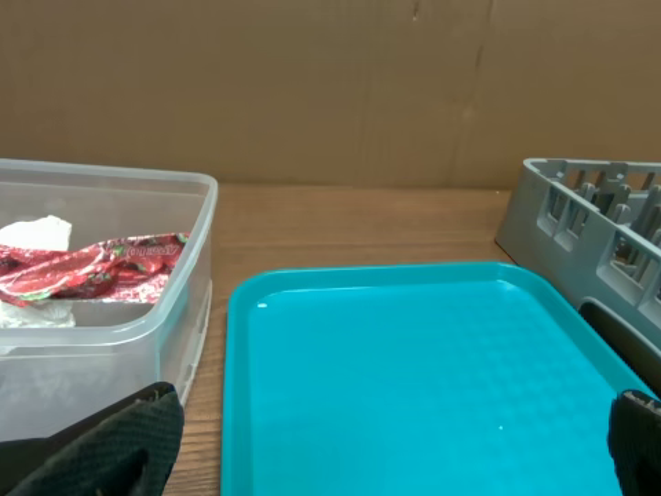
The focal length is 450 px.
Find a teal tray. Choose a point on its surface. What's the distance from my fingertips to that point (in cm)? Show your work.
Where the fingertips would meet: at (393, 408), depth ≈ 9.5 cm
Teal tray: at (426, 380), depth ≈ 33.3 cm
Ahead = object depth - fingertip depth = 33.3 - 9.5 = 23.8 cm
Right of the fingertips ≈ 2.2 cm
Down from the fingertips ≈ 6.4 cm
Straight-line distance = √(ahead² + right² + down²) = √(23.8² + 2.2² + 6.4²) = 24.7 cm
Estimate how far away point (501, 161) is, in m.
0.68
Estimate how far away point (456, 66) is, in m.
0.59
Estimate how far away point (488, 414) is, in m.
0.32
